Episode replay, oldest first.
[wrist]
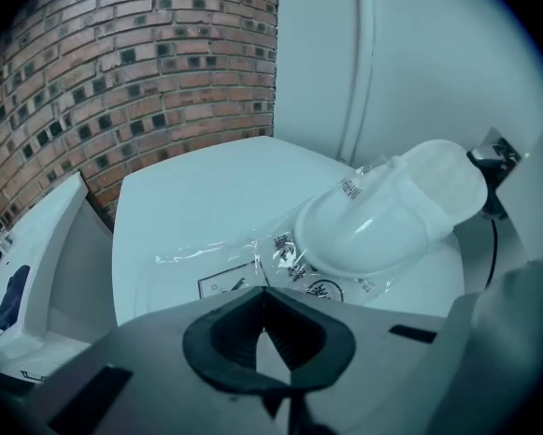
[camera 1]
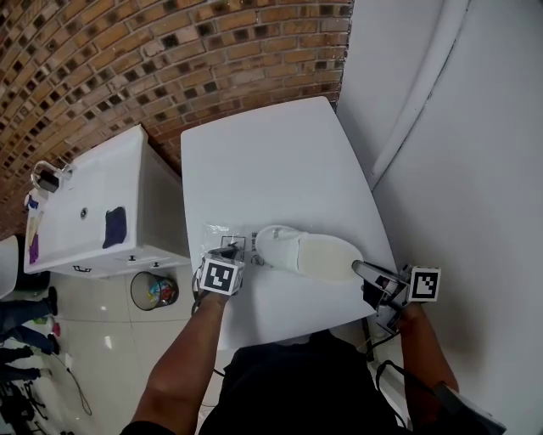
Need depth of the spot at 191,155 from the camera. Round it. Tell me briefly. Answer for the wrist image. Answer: Roughly 41 centimetres.
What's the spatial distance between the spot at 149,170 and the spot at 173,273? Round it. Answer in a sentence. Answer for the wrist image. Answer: The distance is about 38 centimetres.
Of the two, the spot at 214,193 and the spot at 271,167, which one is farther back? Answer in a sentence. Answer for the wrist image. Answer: The spot at 271,167 is the more distant one.
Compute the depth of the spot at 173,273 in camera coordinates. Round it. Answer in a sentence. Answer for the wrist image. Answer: The camera is 13 centimetres from the spot at 173,273.
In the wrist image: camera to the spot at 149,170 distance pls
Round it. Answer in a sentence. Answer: I'd say 33 centimetres.
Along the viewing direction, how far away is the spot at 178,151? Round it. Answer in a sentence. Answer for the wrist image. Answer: Its depth is about 44 centimetres.
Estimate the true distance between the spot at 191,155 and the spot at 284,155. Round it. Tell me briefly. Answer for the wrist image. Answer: Roughly 31 centimetres in a straight line.
